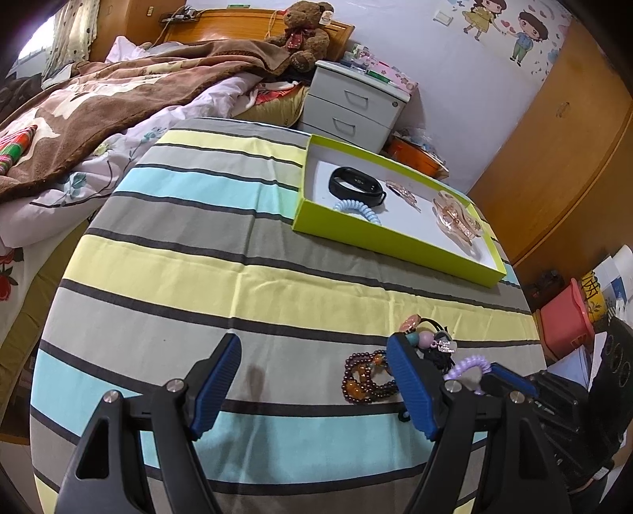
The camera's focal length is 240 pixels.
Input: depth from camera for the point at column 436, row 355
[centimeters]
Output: 16.7
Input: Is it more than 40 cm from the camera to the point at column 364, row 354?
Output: Nope.
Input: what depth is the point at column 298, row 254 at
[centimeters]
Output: 19.6
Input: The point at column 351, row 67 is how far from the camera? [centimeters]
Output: 81.5
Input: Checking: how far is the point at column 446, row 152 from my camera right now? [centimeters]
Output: 117.1
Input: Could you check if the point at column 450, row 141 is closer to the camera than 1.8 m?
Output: Yep.
